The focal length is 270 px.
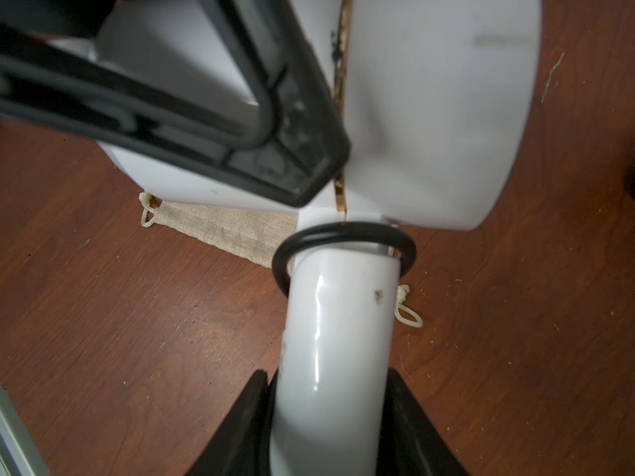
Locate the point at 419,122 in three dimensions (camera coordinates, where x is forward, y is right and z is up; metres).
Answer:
(0.053, 0.021, 0.022)

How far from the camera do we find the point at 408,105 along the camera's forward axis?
0.053 m

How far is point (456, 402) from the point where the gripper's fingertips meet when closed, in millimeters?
148

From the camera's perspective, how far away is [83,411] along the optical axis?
0.235m

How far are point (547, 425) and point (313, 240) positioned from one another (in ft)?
0.760

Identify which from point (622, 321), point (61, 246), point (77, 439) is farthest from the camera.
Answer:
point (61, 246)

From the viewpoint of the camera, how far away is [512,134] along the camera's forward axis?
0.175 ft

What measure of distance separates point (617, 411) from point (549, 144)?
186 mm

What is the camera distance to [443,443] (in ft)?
0.199

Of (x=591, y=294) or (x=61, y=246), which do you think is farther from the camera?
(x=61, y=246)

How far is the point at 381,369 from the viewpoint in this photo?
0.233 feet

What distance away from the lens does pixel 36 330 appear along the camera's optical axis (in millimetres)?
255

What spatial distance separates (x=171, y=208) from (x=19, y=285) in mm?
164

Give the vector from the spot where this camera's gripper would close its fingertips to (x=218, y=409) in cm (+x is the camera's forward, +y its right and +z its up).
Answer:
(12.1, -8.3, -7.8)

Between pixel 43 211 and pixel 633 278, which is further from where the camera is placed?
pixel 43 211

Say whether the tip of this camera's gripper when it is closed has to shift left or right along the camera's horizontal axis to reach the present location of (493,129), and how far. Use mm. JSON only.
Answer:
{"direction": "right", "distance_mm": 31}

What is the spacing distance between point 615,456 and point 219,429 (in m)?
0.262

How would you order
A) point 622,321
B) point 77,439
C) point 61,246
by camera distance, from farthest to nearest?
point 61,246
point 77,439
point 622,321

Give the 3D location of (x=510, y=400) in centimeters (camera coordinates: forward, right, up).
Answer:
(18.6, 13.8, -10.8)

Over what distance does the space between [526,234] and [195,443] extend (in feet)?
0.989

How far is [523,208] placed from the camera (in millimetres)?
206

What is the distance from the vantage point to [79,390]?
0.239 metres

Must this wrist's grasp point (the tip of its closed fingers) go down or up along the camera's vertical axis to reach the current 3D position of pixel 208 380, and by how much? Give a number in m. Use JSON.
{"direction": "down", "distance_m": 0.058}

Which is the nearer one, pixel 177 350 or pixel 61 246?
pixel 177 350

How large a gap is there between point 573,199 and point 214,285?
30.0cm

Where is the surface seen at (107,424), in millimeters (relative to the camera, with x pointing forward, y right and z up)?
(230, -173, -144)

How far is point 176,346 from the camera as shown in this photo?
0.232 meters
